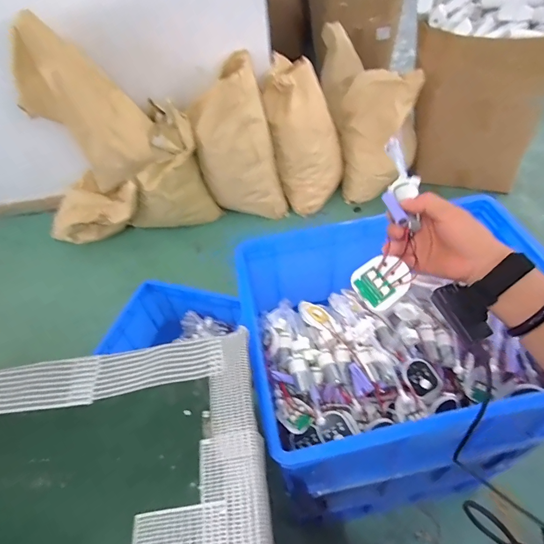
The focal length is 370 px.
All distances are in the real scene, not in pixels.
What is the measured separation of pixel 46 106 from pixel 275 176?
0.933 meters

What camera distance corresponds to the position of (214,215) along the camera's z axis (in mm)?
1815

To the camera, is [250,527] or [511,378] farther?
[511,378]

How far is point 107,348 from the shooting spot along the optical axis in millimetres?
1173

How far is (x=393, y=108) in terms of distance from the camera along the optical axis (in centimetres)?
157.2

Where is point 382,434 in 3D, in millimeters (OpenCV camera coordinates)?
(145, 213, 491)

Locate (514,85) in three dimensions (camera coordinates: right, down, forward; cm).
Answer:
(93.0, -71.5, 143.5)

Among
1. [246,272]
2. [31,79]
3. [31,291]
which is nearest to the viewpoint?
[246,272]

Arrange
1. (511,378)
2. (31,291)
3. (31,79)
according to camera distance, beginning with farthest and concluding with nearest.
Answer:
(31,291) > (31,79) > (511,378)

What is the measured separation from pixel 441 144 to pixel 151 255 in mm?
1442

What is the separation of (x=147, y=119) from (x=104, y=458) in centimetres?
142.2

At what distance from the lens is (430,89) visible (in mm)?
1525

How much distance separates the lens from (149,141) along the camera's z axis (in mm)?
1516

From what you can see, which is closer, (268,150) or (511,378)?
(511,378)

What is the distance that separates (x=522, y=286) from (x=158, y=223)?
1640 millimetres

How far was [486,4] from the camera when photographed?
1.465 m

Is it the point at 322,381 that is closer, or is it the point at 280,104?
the point at 322,381

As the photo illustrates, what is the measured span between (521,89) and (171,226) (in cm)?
156.7

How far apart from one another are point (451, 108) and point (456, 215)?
56.13 inches

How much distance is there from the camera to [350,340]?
0.635 meters

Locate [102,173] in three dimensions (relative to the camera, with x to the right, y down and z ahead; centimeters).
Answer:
(-71.8, -41.7, 158.4)

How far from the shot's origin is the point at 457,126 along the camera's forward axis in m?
1.601

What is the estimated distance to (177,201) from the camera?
1664 mm
